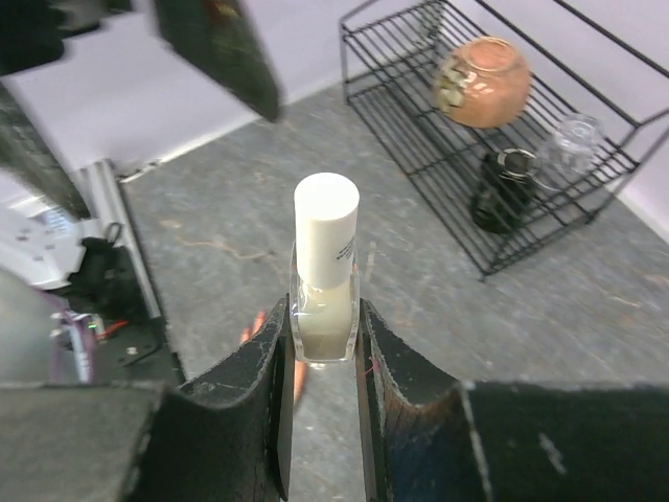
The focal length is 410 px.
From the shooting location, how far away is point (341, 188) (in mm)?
100

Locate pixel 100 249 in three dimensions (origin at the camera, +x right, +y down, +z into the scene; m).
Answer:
(-0.300, -0.003, 0.525)

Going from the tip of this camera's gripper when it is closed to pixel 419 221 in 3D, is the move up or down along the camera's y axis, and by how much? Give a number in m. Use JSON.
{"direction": "up", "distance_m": 0.069}

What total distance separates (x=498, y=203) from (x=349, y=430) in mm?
364

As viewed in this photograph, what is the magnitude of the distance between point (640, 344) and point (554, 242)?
0.173 metres

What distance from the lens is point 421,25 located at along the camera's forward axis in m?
0.851

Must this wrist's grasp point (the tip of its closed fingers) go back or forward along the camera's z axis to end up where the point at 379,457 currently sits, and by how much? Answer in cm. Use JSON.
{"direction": "back", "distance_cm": 5.0}

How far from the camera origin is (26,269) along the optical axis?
44.5 cm

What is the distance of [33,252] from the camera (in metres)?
0.441

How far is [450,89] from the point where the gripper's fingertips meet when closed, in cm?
47.2

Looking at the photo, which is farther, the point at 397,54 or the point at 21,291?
the point at 397,54

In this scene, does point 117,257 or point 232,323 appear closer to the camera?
point 117,257

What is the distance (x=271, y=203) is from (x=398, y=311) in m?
0.282

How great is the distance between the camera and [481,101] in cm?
51.5

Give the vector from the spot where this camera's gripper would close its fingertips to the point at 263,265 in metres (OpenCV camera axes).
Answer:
(-0.106, 0.000, 0.494)

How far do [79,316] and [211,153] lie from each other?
355 mm

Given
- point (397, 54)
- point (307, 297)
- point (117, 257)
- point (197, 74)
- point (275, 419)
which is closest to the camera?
point (275, 419)

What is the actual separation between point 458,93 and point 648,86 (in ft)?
0.890

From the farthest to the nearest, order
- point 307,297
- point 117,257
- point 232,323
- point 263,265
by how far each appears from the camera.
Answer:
point 263,265, point 232,323, point 117,257, point 307,297

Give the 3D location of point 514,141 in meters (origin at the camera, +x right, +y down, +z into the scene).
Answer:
(0.315, -0.190, 0.702)

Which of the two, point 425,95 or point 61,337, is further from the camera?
point 425,95

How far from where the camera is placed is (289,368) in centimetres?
13.0

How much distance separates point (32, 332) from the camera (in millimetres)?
624

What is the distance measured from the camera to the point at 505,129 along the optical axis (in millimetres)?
712

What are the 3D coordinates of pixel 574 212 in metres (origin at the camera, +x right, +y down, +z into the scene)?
(0.373, -0.060, 0.625)

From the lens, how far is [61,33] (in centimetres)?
15.5

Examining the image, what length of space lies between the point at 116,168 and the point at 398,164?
53.3cm
